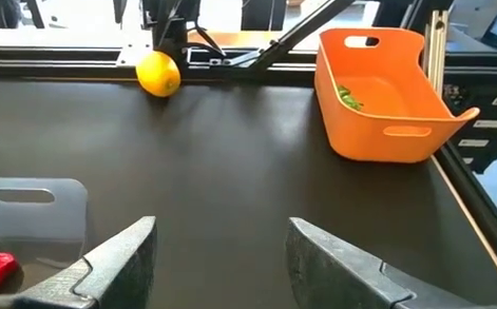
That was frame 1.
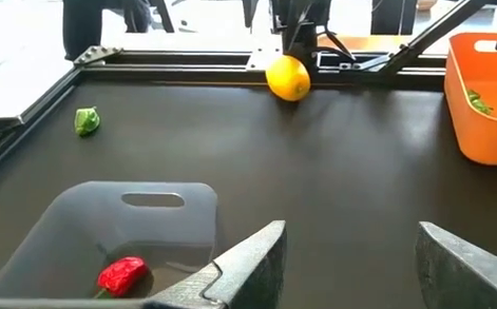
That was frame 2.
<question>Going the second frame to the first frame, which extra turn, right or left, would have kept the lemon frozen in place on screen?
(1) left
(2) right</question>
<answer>1</answer>
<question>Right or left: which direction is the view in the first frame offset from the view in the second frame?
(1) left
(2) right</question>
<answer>2</answer>
